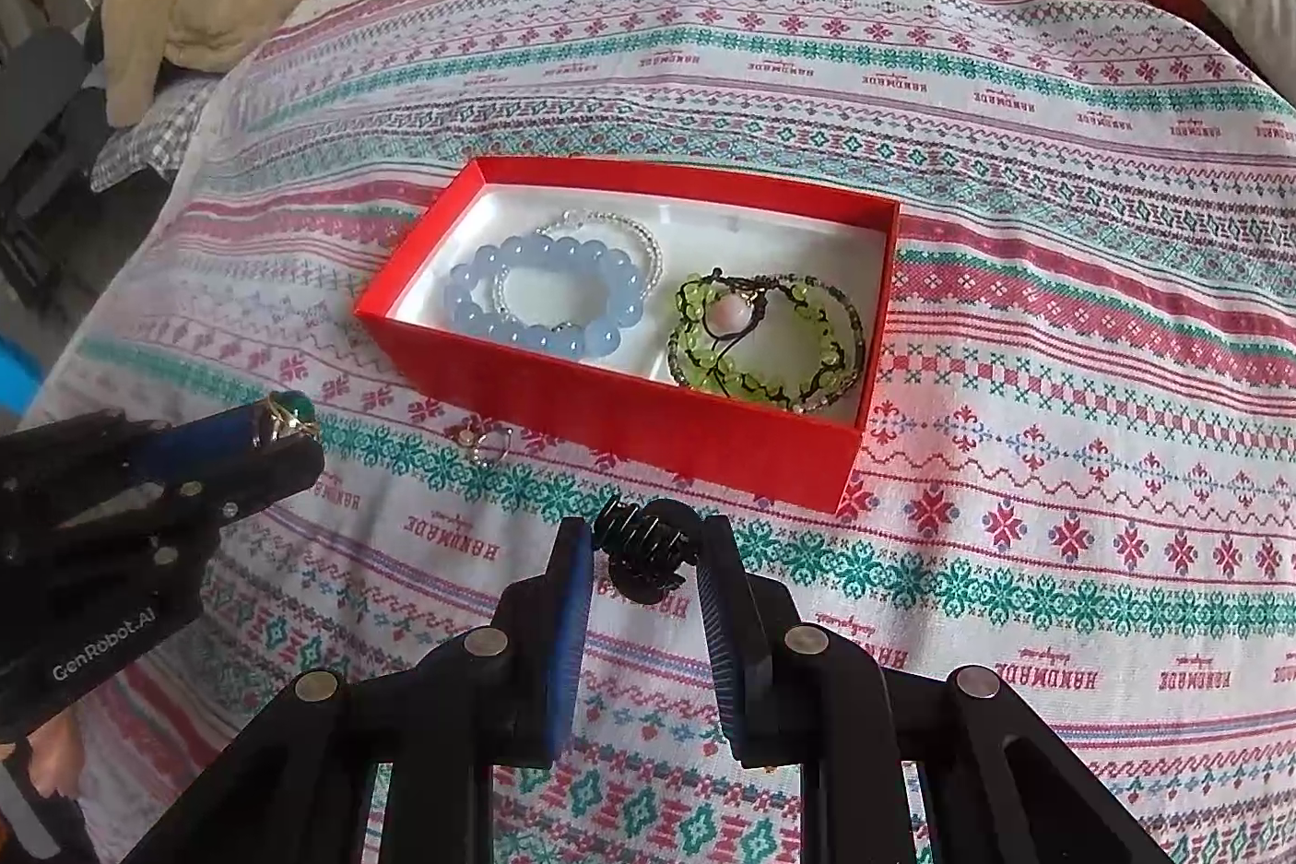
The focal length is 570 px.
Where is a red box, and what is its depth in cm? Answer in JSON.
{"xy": [748, 446], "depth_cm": 15.9}
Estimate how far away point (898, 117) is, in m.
0.28
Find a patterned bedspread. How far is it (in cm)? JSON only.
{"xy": [1113, 491], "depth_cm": 15.4}
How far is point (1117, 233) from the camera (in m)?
0.21
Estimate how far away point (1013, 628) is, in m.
0.14
